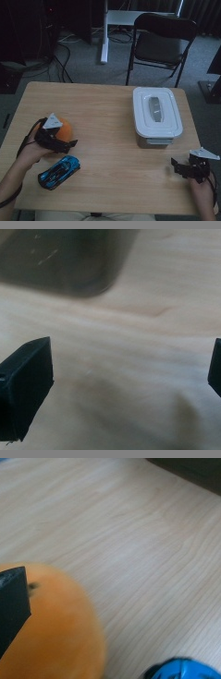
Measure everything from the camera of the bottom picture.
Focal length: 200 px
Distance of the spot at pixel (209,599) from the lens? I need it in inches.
8
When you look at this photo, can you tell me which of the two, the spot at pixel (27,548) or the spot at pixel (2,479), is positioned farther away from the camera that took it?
spot at pixel (2,479)
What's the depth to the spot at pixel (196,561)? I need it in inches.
9
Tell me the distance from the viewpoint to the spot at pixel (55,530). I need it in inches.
10
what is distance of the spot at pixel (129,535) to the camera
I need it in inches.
10
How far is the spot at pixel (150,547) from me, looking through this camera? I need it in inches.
10
